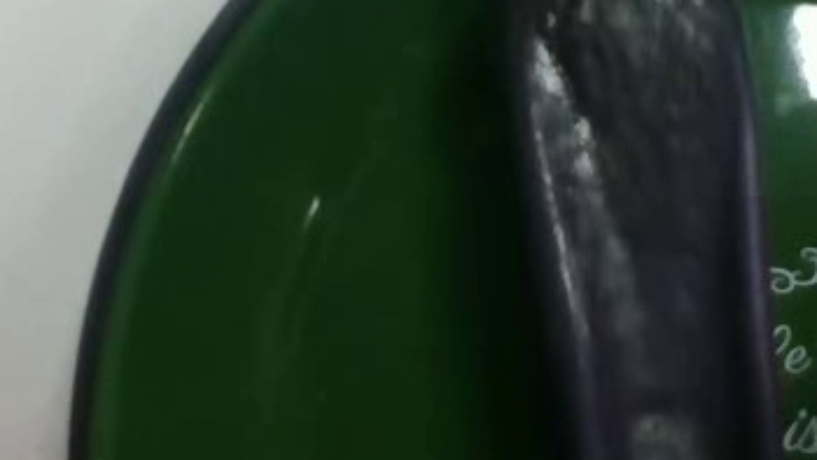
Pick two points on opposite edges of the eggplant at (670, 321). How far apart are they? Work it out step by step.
True size: about 3.3 cm
Edges: (548, 338), (768, 308)
Size in the image = sqrt((768 - 548)^2 + (338 - 308)^2) = 222 px
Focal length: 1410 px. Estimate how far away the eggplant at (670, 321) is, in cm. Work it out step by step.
Distance from the camera = focal length * true size / size in the image = 1410 * 3.3 / 222 = 21.0 cm
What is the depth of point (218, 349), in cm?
22.4
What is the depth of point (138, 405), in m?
0.21
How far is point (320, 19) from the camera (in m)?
0.23
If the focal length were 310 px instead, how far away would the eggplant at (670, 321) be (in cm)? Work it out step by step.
Distance from the camera = focal length * true size / size in the image = 310 * 3.3 / 222 = 4.6 cm
